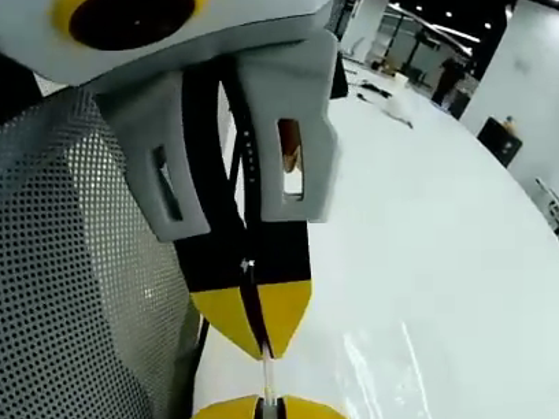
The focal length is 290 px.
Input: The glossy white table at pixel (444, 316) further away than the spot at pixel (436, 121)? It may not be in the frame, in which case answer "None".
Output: No.
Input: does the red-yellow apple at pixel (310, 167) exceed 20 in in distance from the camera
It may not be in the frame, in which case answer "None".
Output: None
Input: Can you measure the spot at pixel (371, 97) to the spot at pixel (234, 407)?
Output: About 38.3 in.
